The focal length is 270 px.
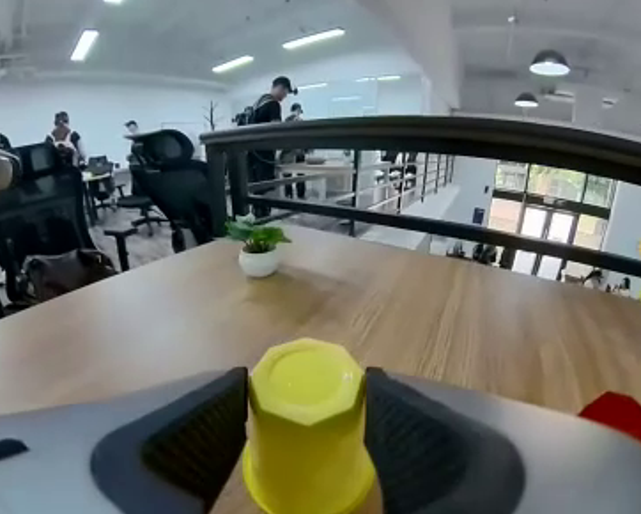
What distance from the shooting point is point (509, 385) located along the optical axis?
0.21 meters

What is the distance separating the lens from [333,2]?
3394 millimetres

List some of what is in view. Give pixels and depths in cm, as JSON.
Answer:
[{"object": "upside-down yellow cup", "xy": [308, 449], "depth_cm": 9.1}]

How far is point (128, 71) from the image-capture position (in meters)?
3.86

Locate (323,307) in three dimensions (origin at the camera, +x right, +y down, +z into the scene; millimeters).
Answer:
(3, 64, 335)

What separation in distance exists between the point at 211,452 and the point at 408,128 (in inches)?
24.03

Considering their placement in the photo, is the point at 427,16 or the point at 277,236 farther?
the point at 427,16

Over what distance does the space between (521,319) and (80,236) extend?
5.126ft

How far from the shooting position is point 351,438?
9.6cm

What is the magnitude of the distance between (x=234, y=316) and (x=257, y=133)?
2.091 feet

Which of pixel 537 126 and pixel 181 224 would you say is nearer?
pixel 537 126

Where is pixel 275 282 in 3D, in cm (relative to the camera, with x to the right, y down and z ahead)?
(-6.7, 3.8, 39.1)

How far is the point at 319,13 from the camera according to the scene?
12.022 feet

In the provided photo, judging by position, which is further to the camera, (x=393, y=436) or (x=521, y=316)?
(x=521, y=316)

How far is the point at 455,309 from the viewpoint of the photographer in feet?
1.07

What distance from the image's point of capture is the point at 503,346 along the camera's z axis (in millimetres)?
257

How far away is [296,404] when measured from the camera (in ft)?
0.30

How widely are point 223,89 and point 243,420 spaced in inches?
270.52
